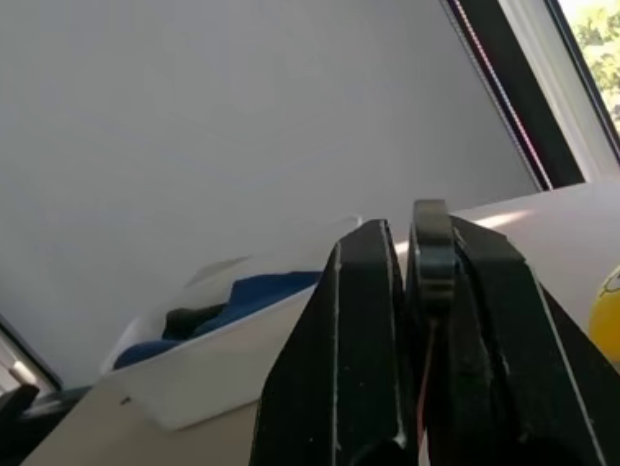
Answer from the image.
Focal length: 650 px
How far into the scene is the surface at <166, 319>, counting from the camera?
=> 66.0 cm.
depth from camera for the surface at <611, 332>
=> Around 32.0 cm.
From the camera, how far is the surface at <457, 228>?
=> Approximately 8.7 cm.
